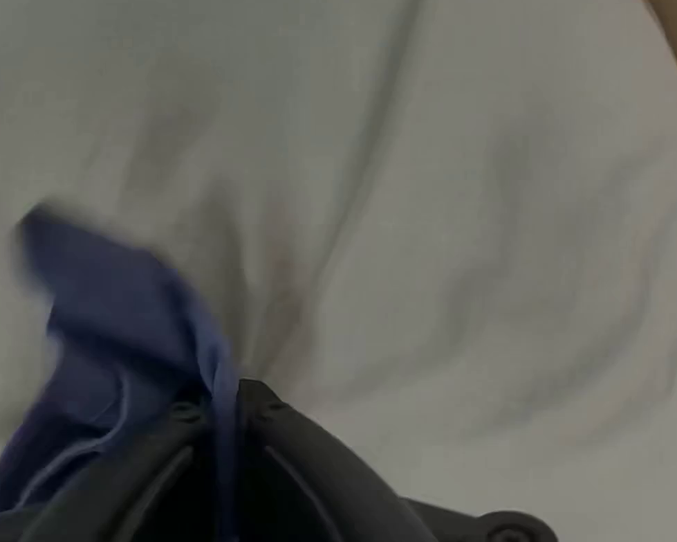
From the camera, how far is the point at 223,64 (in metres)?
0.12

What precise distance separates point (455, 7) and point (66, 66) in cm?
17.8

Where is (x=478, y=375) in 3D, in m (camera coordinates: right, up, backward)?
(0.050, -0.036, -0.132)

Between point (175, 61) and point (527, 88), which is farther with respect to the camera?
point (527, 88)

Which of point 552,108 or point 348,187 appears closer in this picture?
point 348,187

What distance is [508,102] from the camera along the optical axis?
159 mm

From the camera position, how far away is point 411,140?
13.7 cm

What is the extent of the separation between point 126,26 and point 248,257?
0.10m

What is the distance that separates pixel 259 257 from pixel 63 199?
64 millimetres

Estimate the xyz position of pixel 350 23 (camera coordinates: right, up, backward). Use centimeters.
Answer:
(1.0, 9.8, -13.9)

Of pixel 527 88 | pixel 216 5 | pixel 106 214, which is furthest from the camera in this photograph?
pixel 527 88

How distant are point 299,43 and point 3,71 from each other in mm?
114

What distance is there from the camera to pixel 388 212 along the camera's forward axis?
129 millimetres

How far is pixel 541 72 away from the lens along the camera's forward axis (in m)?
0.17

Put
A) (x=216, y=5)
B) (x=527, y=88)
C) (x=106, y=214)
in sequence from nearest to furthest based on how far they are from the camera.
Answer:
(x=106, y=214), (x=216, y=5), (x=527, y=88)

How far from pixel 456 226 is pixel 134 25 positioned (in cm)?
13.8

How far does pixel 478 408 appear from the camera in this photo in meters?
0.13

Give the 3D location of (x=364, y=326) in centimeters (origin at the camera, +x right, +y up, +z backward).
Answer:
(0.8, -1.7, -12.0)

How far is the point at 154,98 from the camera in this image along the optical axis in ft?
0.36

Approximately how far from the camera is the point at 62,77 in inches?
3.91

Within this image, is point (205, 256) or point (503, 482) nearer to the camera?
point (205, 256)

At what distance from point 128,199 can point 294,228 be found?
51 millimetres

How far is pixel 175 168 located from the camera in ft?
0.36
